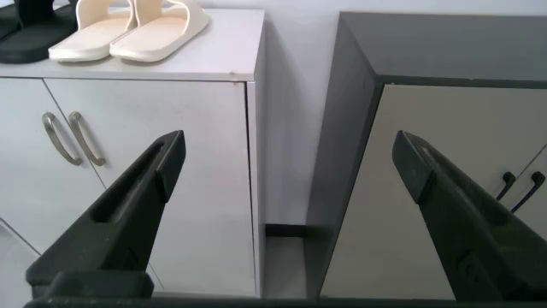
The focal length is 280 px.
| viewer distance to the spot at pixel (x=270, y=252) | 1061 millimetres. |
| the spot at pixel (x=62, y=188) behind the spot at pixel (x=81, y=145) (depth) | 100 millimetres. |
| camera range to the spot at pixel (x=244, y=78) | 412 millimetres. |
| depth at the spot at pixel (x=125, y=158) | 522 millimetres. |
